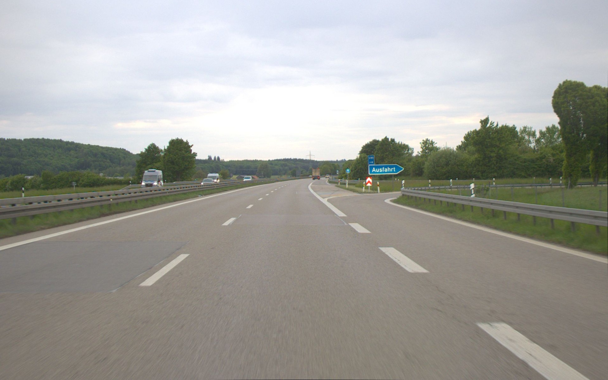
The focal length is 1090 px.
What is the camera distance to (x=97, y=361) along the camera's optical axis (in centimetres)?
890

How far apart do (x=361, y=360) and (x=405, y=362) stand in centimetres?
38

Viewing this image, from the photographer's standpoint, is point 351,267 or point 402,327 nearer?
point 402,327

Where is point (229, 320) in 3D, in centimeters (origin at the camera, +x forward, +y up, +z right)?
(1143, -140, -76)

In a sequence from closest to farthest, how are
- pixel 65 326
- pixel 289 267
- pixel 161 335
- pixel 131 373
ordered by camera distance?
1. pixel 131 373
2. pixel 161 335
3. pixel 65 326
4. pixel 289 267

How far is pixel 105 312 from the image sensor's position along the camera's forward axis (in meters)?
12.0

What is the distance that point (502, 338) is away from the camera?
10.2m

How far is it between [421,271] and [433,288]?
8.25 ft

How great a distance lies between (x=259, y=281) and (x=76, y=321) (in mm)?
4753

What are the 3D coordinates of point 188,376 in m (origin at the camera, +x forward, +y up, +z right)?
(8.26, -1.44, -0.86)

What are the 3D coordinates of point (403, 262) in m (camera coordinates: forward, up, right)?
(19.29, -1.35, 1.80)

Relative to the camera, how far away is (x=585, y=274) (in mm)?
17032

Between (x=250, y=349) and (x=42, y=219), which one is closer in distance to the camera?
(x=250, y=349)

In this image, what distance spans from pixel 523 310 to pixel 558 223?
17024 mm

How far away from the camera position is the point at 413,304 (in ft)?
42.2

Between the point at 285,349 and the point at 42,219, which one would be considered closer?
the point at 285,349

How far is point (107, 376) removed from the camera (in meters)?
8.25

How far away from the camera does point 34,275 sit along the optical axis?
53.8ft

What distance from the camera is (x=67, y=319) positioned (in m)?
11.4

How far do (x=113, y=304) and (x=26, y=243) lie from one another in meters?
12.1

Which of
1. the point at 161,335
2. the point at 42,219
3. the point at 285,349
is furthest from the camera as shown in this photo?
the point at 42,219

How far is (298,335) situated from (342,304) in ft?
7.98

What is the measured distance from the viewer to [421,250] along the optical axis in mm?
22082
